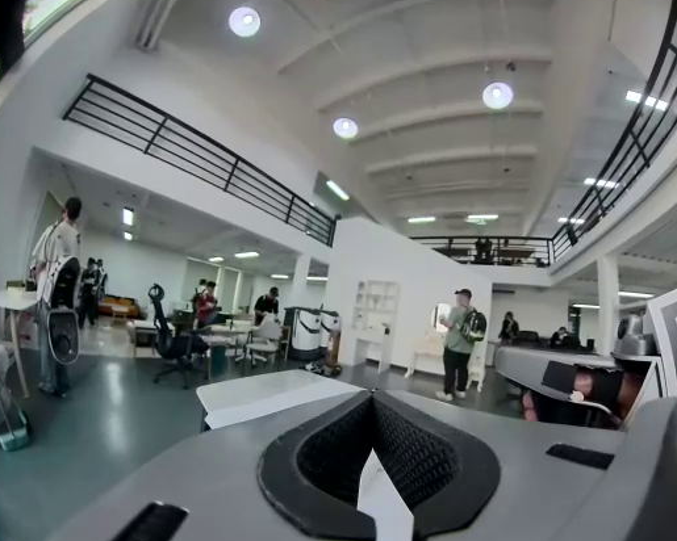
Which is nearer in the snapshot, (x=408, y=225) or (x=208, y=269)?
(x=208, y=269)

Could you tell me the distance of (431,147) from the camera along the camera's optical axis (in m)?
4.958

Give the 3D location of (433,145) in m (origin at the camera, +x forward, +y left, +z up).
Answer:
(4.868, -2.542, 3.657)

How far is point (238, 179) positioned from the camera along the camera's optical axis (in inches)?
133.60

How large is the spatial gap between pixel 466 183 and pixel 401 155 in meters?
2.281

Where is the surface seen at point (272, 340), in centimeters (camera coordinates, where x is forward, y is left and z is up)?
(301.1, 106.6, -109.3)

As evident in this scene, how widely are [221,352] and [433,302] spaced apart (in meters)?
3.742

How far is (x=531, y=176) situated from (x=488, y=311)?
4917mm

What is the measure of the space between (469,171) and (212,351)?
757.6cm

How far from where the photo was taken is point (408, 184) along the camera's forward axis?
6.467m

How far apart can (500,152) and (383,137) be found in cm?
324.0

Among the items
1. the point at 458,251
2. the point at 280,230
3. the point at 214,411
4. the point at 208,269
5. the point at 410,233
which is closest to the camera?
the point at 214,411

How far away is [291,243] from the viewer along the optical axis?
13.832 feet

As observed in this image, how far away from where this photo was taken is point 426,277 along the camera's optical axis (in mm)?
3763

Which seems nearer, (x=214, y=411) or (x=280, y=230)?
(x=214, y=411)

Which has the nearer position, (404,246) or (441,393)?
(441,393)

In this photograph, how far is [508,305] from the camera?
4.197 m

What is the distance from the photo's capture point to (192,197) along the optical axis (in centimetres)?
265.4

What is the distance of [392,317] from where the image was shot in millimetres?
3925

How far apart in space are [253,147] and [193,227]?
214.5cm

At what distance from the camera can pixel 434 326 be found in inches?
135.46

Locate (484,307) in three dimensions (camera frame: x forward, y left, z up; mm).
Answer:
(3010, -2652, -637)

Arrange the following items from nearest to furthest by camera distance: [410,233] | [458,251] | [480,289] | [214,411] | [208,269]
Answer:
[214,411] → [480,289] → [458,251] → [208,269] → [410,233]
